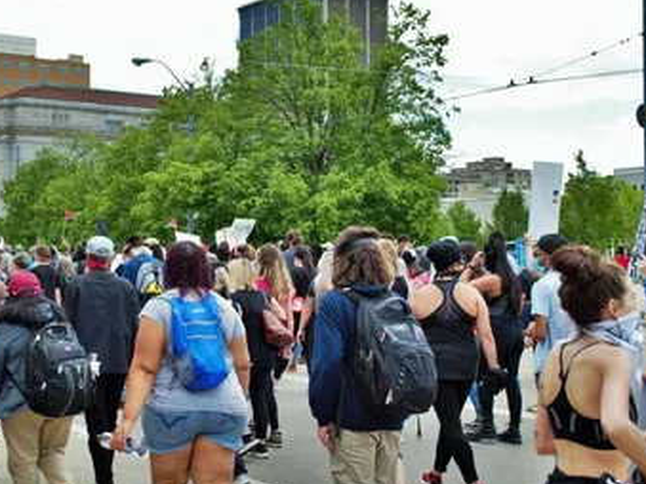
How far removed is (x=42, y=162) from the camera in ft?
221

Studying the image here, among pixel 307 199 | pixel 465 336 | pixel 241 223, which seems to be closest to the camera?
pixel 465 336

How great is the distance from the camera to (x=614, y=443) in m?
3.68

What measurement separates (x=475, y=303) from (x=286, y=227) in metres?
26.7

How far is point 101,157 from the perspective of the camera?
59828 mm

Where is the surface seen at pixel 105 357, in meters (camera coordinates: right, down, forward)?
(-1.62, 0.86, 7.40)

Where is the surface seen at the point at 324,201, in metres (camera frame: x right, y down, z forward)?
(0.05, -1.34, 32.84)

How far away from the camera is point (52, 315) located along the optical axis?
635cm

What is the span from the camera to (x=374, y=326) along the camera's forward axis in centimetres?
504

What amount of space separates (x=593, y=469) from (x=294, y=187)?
98.1ft

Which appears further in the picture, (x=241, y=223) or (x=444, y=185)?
(x=444, y=185)

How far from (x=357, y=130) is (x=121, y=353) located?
95.6ft

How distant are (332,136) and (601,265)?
105 feet

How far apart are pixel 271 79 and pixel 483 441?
92.7ft

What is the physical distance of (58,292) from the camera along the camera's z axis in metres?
13.1

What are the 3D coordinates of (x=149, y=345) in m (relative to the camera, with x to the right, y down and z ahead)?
(-0.91, 0.55, 5.23)

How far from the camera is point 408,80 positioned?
36.8 metres

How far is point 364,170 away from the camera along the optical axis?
3448 centimetres

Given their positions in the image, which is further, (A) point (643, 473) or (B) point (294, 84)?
(B) point (294, 84)

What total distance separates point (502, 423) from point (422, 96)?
89.6ft

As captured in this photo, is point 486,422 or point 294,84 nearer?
point 486,422

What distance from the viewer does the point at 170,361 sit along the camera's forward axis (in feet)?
17.4

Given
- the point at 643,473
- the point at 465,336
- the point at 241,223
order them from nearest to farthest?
the point at 643,473 < the point at 465,336 < the point at 241,223
